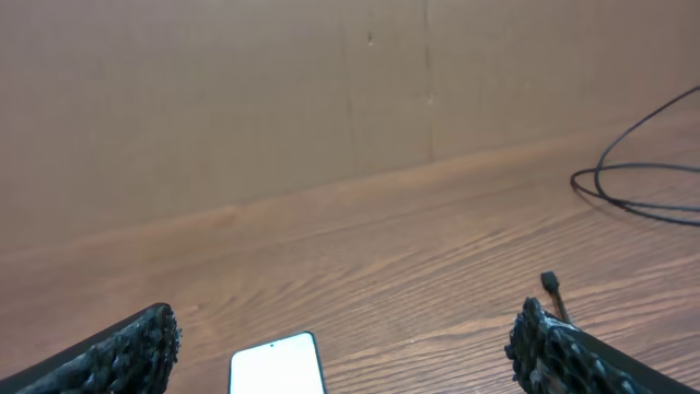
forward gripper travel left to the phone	13.4cm
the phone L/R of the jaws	left
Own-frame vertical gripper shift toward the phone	down
